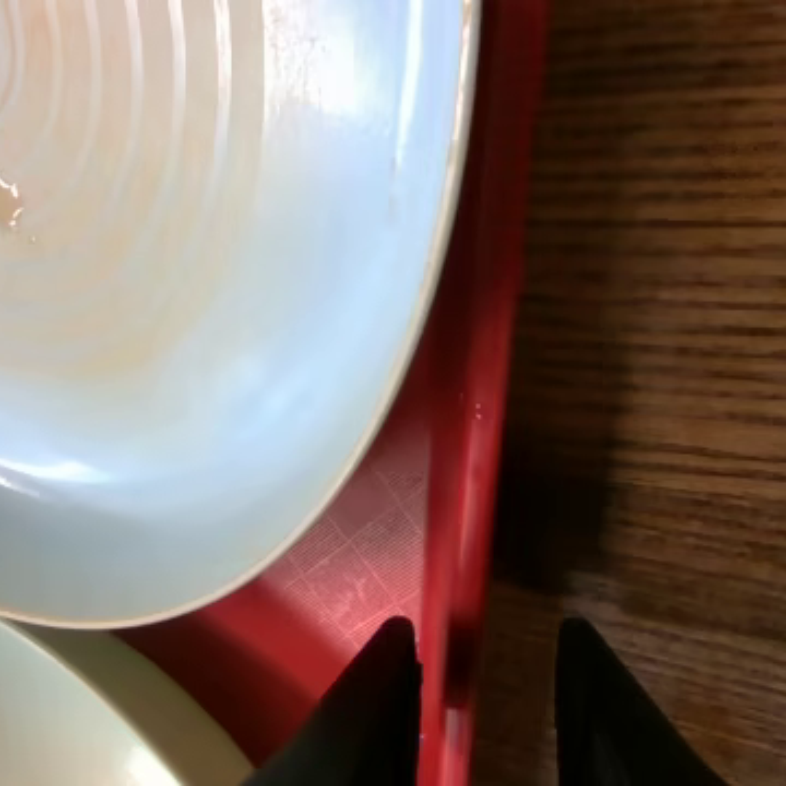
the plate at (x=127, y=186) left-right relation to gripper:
Left
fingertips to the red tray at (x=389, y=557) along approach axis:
17 mm
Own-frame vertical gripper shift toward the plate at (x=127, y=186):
Up
